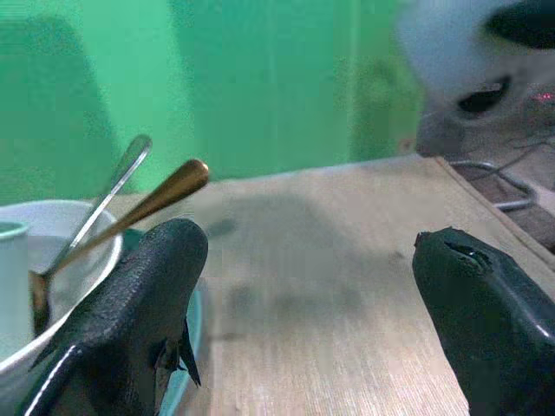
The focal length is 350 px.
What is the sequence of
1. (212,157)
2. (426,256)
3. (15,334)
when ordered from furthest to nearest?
(212,157) → (15,334) → (426,256)

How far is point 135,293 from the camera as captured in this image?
64 mm

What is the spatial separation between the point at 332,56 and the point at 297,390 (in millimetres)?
275

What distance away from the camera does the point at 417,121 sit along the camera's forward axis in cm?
37.9

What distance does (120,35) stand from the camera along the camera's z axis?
0.287 meters

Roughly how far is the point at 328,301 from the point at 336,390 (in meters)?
0.061

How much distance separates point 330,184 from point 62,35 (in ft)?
0.870

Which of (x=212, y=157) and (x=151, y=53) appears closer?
(x=151, y=53)

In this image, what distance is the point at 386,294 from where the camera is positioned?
9.62 inches

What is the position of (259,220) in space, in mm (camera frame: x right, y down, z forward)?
(-19, 11, 318)

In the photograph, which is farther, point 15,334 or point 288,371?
point 288,371

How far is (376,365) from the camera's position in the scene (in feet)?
0.663

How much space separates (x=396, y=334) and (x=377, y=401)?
45 mm

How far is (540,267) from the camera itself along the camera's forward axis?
0.842 feet

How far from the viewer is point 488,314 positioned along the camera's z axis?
6.9 centimetres

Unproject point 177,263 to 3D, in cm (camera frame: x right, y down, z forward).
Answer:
(-2.3, 1.2, 8.0)

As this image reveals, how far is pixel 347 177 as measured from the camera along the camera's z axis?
0.369 m

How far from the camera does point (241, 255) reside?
283 millimetres

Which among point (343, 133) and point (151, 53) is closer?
point (151, 53)

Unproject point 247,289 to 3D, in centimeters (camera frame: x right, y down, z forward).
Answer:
(-2.4, 5.8, 25.3)

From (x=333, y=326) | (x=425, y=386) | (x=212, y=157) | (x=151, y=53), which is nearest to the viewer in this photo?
(x=425, y=386)

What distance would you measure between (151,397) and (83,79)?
310mm

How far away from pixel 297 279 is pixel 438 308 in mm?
175
